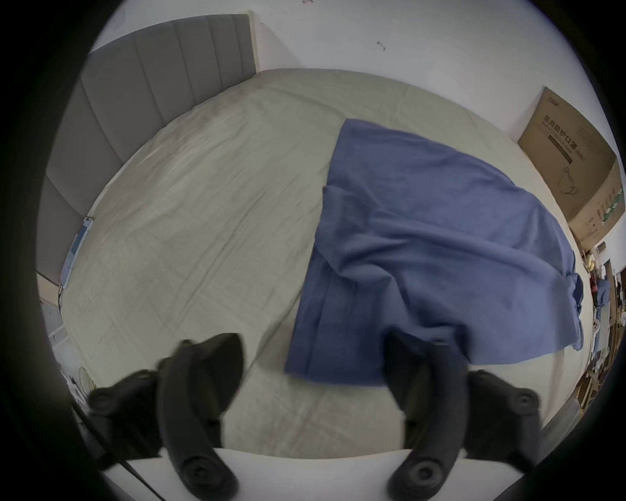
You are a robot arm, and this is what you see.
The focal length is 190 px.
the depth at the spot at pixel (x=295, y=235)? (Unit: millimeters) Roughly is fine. around 160 mm
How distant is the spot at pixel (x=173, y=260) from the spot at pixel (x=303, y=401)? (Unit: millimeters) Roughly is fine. around 170 mm
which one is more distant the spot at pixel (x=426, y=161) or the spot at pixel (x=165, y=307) the spot at pixel (x=426, y=161)
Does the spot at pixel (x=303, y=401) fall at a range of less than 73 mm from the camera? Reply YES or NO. NO
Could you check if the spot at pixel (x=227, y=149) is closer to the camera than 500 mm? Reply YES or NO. YES
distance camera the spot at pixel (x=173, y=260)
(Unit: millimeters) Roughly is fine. around 149 mm
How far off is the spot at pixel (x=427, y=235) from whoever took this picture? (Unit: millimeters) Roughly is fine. around 153 mm
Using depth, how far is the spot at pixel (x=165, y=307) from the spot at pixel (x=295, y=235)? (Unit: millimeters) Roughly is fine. around 139 mm
